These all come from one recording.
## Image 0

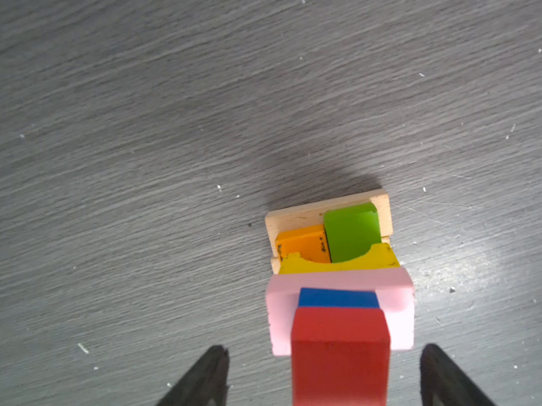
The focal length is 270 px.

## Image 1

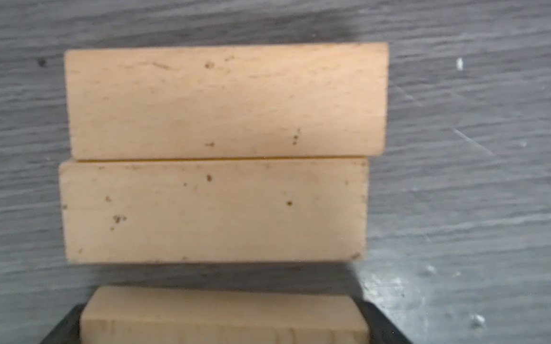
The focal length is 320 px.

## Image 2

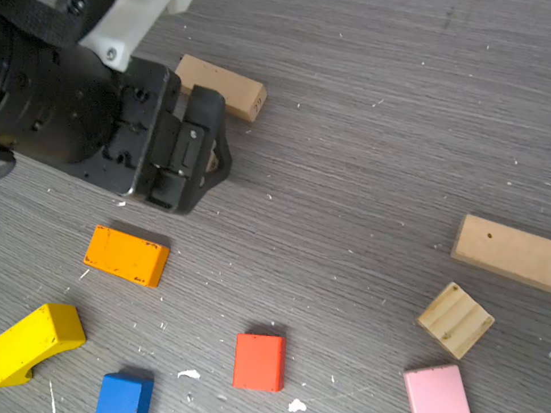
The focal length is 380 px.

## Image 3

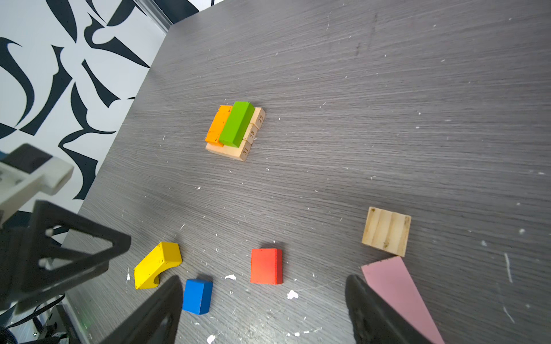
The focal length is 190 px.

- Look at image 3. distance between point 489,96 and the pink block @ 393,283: 16 centimetres
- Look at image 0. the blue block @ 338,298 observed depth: 10 centimetres
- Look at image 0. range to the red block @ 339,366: 8 centimetres
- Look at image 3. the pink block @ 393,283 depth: 14 centimetres
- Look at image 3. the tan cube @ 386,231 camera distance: 15 centimetres
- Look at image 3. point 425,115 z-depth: 18 centimetres
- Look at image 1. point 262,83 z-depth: 7 centimetres
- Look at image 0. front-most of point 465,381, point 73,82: point 465,381
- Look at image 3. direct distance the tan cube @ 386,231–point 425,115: 11 centimetres
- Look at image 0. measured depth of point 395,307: 10 centimetres
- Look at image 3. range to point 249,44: 37 centimetres
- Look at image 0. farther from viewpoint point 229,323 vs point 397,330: point 229,323
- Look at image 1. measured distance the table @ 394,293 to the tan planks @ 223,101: 7 centimetres
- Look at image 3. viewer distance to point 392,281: 14 centimetres
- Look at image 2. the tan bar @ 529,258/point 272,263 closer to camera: the tan bar @ 529,258
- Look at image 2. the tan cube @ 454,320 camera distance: 21 centimetres
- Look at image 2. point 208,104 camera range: 21 centimetres
